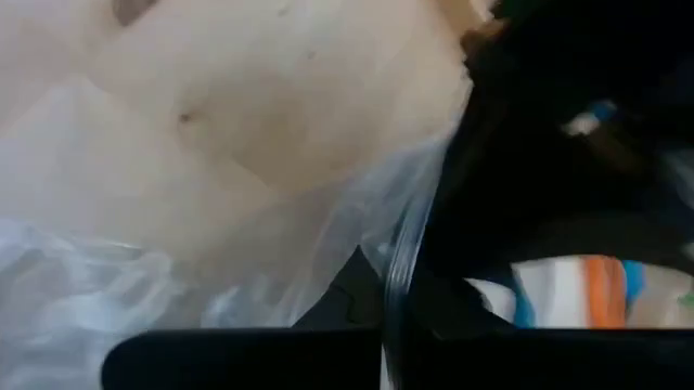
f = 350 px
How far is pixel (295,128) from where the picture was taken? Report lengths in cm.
12.9

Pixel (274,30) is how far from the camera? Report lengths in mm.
136

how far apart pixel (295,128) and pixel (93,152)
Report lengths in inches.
2.4

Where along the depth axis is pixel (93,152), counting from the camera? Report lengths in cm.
9.5

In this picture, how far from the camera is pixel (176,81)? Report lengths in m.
0.112

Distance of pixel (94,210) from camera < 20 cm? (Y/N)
Y

